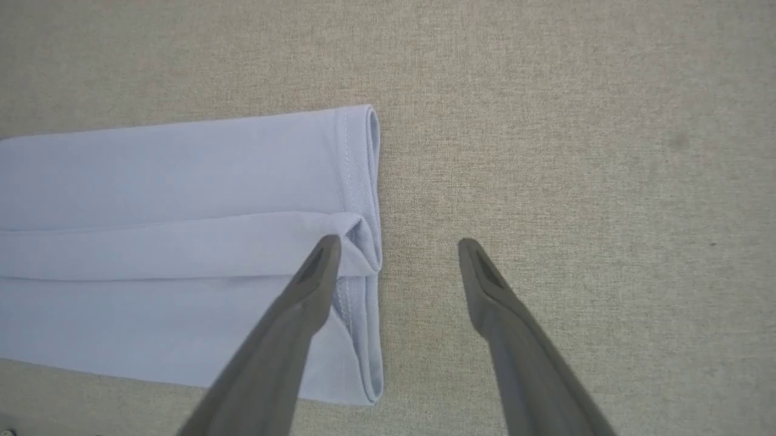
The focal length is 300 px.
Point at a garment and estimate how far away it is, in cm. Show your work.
Pixel: (165, 218)
Opposite edges: (189, 122), (191, 384)
Size in the image = √((191 − 189)² + (384 − 122)²) = 262 px
Actual size ≈ 15.2 cm
Depth = focal length × actual size / size in the image = 300 × 15.2 / 262 = 17.4 cm
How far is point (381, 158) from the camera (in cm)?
16.9
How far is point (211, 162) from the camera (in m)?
0.167
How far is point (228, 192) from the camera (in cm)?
16.4
